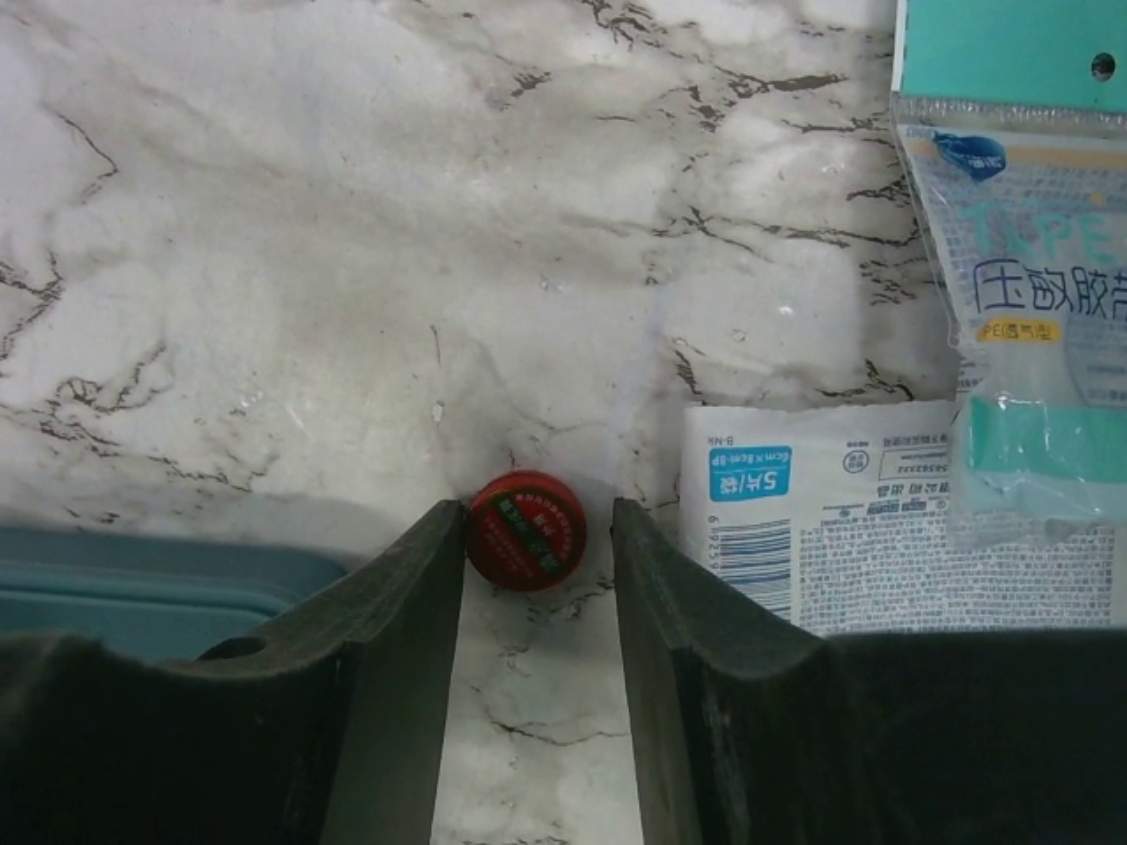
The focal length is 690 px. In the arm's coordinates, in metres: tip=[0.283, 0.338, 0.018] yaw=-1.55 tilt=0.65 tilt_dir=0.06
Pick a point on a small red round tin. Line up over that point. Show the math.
Small red round tin: at (525, 530)
Spot straight below the gripper: (540, 517)
Gap right in the image ~ -0.002 m
Gap up in the image ~ -0.002 m
Image right, in the arm's axes = (cos(yaw), sin(yaw)) = (cos(-1.55), sin(-1.55)) = (0.021, -1.000)
Image up, in the arm's axes = (-sin(yaw), cos(yaw)) = (1.000, 0.021)
Move = gap right * image right + gap up * image up = -0.002 * (0.021, -1.000) + (-0.002) * (1.000, 0.021) = (-0.002, 0.002) m
Goal = tip + move = (0.283, 0.338) + (-0.002, 0.002) = (0.281, 0.340) m
Length of the move = sqrt((-0.002)**2 + 0.002**2) = 0.003 m
Lined up already (within 0.02 m)? 0.003 < 0.02, so yes
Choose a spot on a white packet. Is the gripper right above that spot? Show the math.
White packet: at (828, 511)
Spot straight below the gripper: (540, 517)
Gap right in the image ~ 0.057 m
Gap up in the image ~ 0.006 m
Image right, in the arm's axes = (cos(yaw), sin(yaw)) = (cos(-1.55), sin(-1.55)) = (0.021, -1.000)
Image up, in the arm's axes = (-sin(yaw), cos(yaw)) = (1.000, 0.021)
Move = gap right * image right + gap up * image up = 0.057 * (0.021, -1.000) + 0.006 * (1.000, 0.021) = (0.007, -0.057) m
Goal = tip + move = (0.283, 0.338) + (0.007, -0.057) = (0.290, 0.281) m
Length of the move = sqrt(0.007**2 + (-0.057)**2) = 0.057 m
Lined up (within 0.02 m)? 0.057 >= 0.02, so no
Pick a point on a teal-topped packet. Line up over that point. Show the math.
Teal-topped packet: at (1022, 352)
Spot straight below the gripper: (540, 517)
Gap right in the image ~ 0.083 m
Gap up in the image ~ 0.038 m
Image right, in the arm's axes = (cos(yaw), sin(yaw)) = (cos(-1.55), sin(-1.55)) = (0.021, -1.000)
Image up, in the arm's axes = (-sin(yaw), cos(yaw)) = (1.000, 0.021)
Move = gap right * image right + gap up * image up = 0.083 * (0.021, -1.000) + 0.038 * (1.000, 0.021) = (0.040, -0.082) m
Goal = tip + move = (0.283, 0.338) + (0.040, -0.082) = (0.323, 0.256) m
Length of the move = sqrt(0.040**2 + (-0.082)**2) = 0.091 m
Lined up already (within 0.02 m)? 0.091 >= 0.02, so no
